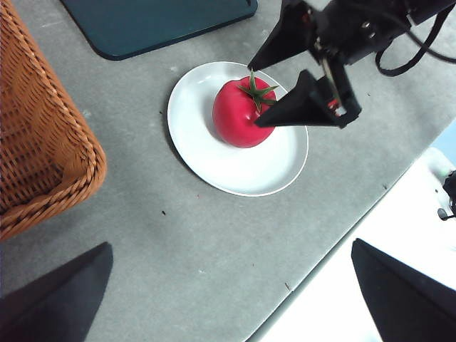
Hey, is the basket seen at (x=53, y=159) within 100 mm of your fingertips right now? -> No.
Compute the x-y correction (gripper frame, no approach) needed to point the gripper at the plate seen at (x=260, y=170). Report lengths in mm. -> 33 mm right; 70 mm down.
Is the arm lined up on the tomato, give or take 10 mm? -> No.
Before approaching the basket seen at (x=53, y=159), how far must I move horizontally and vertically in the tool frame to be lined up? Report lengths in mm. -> 175 mm left; 29 mm down.
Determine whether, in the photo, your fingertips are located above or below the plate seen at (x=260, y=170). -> Below.
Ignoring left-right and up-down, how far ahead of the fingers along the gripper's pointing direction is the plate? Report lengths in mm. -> 274 mm.
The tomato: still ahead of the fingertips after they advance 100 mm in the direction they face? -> Yes.
